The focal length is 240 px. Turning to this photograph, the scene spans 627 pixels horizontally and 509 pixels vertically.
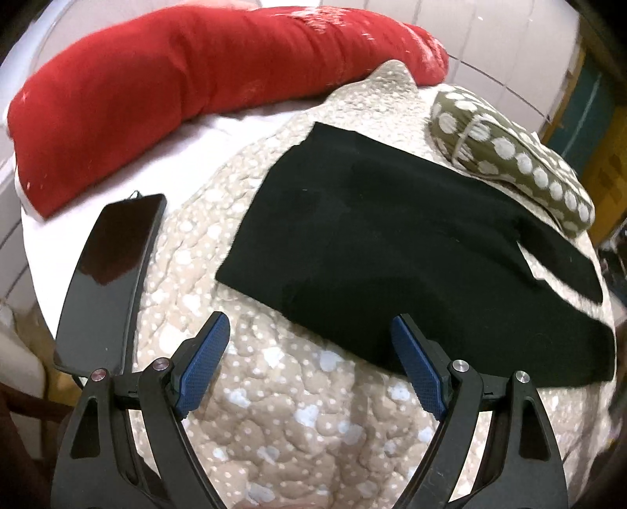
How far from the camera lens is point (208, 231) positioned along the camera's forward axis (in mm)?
171

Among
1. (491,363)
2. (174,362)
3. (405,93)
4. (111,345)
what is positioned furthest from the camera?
(405,93)

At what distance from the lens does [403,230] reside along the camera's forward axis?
182 millimetres

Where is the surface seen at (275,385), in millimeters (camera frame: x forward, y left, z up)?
(119, 19, -71)

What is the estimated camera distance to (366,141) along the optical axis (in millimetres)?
265

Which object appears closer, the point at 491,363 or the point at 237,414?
the point at 237,414

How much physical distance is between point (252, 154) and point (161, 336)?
187mm

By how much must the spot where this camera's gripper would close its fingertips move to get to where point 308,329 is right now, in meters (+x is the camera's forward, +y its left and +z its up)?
(0.008, 0.001, -0.008)

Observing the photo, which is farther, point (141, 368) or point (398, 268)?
point (398, 268)

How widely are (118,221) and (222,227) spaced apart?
0.097 m

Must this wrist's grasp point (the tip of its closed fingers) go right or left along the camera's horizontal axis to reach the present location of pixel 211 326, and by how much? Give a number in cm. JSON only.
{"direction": "left", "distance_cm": 4.5}

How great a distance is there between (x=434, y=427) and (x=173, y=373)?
0.482 feet

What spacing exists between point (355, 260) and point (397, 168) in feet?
0.420

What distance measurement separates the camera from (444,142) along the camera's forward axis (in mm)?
307

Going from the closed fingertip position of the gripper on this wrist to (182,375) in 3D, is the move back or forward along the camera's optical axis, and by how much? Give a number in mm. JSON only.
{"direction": "back", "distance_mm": 63}

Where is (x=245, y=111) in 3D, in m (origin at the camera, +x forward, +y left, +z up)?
(0.304, 0.095, 0.217)

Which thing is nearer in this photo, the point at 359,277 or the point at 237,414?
the point at 237,414

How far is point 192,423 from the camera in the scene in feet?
0.312

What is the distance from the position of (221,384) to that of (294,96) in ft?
1.284

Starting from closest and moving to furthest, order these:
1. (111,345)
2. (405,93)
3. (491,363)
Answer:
(111,345) → (491,363) → (405,93)

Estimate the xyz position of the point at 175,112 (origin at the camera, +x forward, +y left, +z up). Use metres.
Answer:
(0.208, 0.153, 0.165)

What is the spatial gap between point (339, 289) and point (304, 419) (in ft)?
0.259

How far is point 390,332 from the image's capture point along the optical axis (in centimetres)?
13.5

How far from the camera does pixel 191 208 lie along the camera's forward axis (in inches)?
7.15

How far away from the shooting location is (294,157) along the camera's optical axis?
8.18 inches

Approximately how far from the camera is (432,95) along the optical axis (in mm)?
594

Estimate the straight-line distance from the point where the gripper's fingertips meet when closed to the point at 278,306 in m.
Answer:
0.021
